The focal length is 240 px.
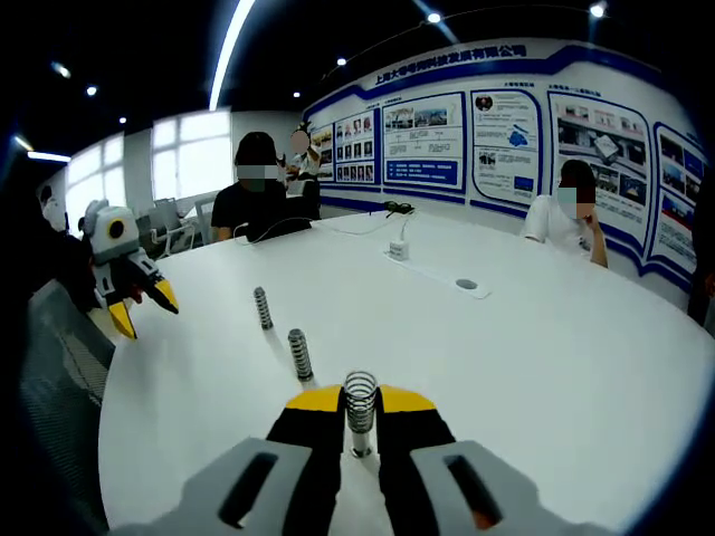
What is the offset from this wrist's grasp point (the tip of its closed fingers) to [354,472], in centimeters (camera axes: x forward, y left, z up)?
(0.0, 0.9, -8.0)

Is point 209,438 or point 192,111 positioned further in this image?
point 192,111

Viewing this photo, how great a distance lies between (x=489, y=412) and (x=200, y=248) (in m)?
0.850

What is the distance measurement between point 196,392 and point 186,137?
16.445 feet

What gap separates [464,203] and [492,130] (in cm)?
80.3

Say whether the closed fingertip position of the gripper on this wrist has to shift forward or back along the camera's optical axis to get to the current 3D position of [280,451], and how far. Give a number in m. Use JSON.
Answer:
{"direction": "back", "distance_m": 0.075}

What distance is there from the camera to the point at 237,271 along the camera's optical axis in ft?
1.518

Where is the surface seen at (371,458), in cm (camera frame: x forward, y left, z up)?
(13.7, -0.8, -13.6)

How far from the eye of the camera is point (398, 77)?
2083mm

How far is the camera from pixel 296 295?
0.371m

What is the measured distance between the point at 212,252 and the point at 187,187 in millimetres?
4290

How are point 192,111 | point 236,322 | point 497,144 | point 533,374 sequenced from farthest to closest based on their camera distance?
point 192,111, point 497,144, point 236,322, point 533,374

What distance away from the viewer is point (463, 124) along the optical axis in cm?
174.1

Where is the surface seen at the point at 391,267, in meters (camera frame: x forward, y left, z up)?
(0.471, -0.061, 0.018)

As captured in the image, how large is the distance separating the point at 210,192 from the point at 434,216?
4409mm

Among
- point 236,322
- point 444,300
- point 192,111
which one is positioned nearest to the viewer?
point 236,322

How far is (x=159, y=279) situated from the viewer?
0.204 meters

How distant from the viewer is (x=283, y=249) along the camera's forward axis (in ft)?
1.946

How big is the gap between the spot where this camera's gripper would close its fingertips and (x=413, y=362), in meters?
0.125

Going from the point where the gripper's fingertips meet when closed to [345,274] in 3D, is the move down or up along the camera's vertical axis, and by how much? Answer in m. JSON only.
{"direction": "up", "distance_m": 0.066}

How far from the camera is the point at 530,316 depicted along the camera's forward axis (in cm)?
29.4

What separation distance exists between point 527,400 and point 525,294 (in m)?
0.255

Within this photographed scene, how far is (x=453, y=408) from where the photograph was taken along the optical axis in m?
0.175

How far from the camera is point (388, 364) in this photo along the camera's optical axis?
23.3 cm

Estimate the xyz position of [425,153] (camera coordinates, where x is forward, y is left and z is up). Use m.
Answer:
(2.225, -0.686, 1.320)

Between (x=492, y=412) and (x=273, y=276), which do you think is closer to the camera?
(x=492, y=412)
